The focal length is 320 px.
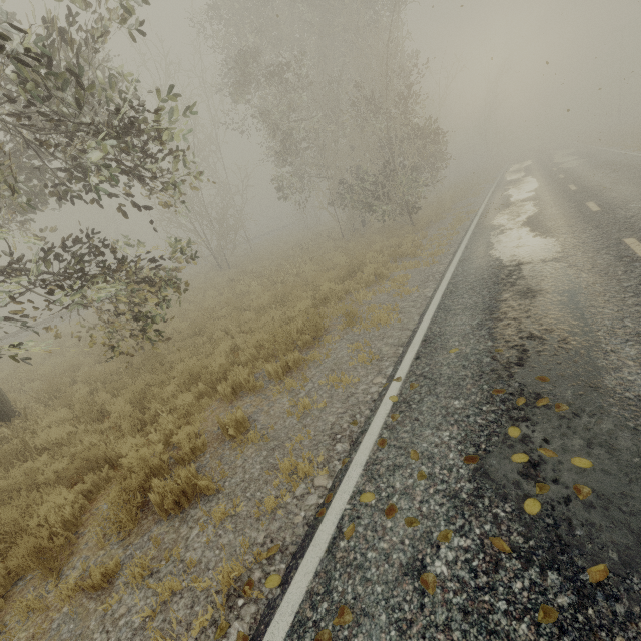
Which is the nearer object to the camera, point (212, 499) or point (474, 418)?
point (474, 418)

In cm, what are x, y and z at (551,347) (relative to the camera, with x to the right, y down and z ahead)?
(313, 36, 435)

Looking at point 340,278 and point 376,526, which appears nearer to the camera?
point 376,526

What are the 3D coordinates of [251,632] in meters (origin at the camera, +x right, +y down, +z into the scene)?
(-0.54, 2.45, 2.52)

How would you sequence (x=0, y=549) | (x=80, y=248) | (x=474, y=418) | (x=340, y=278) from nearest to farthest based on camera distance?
(x=474, y=418) < (x=0, y=549) < (x=80, y=248) < (x=340, y=278)

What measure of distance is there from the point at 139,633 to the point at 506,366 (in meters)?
4.83

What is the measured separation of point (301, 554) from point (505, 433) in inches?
91.4

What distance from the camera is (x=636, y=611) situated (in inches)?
73.7

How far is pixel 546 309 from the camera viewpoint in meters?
5.27

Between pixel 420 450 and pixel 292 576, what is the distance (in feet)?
5.58

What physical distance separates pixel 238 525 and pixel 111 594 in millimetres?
1329

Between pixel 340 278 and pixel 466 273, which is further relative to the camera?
pixel 340 278

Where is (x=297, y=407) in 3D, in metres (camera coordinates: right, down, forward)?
(-0.37, 1.42, 5.25)

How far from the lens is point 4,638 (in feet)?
10.2

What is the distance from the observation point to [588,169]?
17266mm

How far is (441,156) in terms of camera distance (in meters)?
20.9

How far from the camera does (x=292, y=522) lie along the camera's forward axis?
10.9ft

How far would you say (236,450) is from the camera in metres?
4.70

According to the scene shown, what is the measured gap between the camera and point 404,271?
10.6m

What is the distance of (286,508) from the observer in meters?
3.53

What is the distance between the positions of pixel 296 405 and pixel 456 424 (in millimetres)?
2565

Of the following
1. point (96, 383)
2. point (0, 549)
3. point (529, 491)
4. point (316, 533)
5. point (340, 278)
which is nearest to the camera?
point (529, 491)

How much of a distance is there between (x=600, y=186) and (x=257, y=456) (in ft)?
52.4
